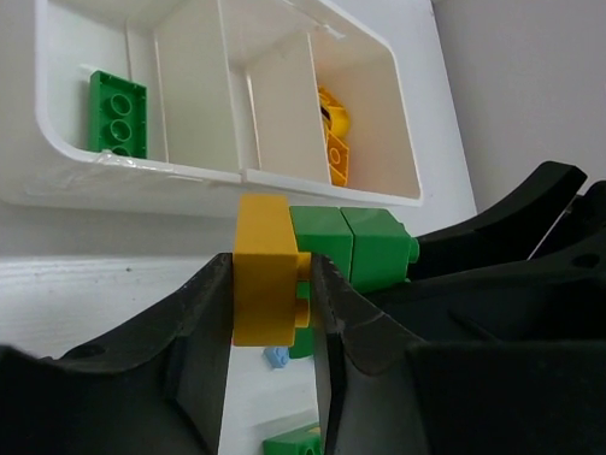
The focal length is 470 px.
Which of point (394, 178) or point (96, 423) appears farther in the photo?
point (394, 178)

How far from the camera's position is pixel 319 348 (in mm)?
106

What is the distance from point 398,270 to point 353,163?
0.249 m

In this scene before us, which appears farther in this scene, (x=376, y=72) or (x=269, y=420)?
(x=376, y=72)

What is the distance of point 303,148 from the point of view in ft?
1.098

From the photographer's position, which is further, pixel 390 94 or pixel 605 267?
pixel 390 94

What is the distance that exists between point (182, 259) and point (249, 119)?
5.15 inches

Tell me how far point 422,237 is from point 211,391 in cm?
12.5

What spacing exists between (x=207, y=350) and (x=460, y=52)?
0.891m

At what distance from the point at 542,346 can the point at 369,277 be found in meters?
0.126

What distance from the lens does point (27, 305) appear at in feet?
0.722

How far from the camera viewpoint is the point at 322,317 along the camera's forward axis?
0.098 meters

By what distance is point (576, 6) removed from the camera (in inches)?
29.12

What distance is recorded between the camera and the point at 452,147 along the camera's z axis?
2.447 feet

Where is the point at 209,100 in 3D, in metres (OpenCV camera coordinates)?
(-0.054, -0.074, 0.270)

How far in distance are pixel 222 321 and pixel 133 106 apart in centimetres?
20.5

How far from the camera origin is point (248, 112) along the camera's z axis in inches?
14.42

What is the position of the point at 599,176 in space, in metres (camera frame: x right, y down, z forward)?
(0.447, -0.077, 0.708)

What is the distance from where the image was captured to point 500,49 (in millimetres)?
809

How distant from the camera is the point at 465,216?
2.386 feet

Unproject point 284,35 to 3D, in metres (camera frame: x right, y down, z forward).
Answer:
(-0.013, -0.140, 0.339)

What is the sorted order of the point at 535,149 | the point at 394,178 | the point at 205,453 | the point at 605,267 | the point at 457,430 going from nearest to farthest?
the point at 457,430 → the point at 205,453 → the point at 605,267 → the point at 394,178 → the point at 535,149

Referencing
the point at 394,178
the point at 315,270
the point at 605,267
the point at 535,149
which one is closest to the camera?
the point at 315,270
